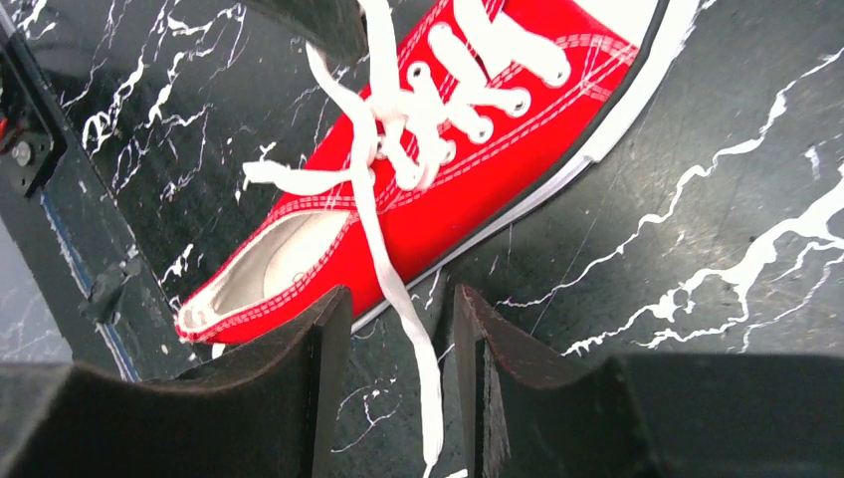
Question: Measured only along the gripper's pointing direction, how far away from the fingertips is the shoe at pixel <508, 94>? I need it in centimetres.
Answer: 5.6

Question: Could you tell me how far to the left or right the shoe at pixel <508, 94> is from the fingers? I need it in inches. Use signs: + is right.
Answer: 1.5

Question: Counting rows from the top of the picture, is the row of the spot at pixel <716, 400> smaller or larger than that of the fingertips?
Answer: larger

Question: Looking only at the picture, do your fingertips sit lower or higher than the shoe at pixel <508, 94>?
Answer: lower

